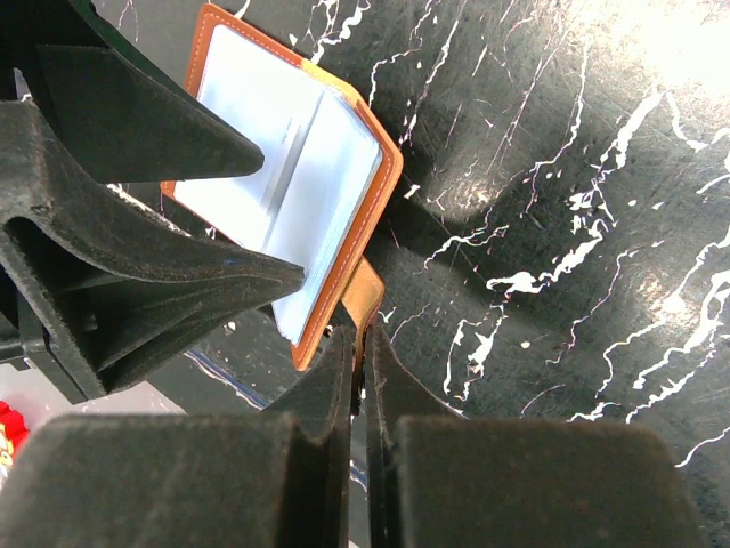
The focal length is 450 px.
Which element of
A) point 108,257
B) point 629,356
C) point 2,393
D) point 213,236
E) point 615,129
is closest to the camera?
point 108,257

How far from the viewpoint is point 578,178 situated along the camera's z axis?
17.2 centimetres

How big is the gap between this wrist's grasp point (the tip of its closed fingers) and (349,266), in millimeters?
28

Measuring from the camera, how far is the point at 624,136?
6.35 inches

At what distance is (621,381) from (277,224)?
0.563 ft

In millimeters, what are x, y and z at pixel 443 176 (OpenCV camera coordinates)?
(34, -44, 194)

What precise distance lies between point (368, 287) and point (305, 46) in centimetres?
11.9

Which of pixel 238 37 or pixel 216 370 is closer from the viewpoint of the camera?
pixel 238 37

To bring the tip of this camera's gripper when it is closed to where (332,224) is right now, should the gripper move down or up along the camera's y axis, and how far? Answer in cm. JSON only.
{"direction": "up", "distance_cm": 4.0}

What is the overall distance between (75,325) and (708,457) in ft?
0.777

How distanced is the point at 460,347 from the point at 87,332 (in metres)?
0.157

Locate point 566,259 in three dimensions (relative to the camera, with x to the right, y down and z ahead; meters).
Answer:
(0.083, -0.008, 0.184)

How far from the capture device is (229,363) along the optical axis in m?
0.298

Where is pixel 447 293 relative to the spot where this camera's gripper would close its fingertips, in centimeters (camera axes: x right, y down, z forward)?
(4.0, -1.3, 6.2)

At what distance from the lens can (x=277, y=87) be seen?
201mm

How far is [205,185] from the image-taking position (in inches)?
9.35

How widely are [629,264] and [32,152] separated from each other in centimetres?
18.9

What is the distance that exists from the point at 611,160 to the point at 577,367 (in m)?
0.089

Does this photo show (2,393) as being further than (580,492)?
Yes

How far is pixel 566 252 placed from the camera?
0.183 meters

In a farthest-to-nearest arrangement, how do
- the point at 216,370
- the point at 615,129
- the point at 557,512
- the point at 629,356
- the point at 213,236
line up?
1. the point at 216,370
2. the point at 213,236
3. the point at 629,356
4. the point at 615,129
5. the point at 557,512

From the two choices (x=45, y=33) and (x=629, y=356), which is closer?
(x=45, y=33)

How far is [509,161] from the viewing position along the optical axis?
18.1 centimetres

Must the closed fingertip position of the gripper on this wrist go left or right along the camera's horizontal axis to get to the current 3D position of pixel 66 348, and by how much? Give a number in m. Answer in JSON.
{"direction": "left", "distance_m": 0.072}

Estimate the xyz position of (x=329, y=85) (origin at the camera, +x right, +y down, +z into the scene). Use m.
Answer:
(-0.016, -0.085, 0.196)

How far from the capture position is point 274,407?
3.24 inches

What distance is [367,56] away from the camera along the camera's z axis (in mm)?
191
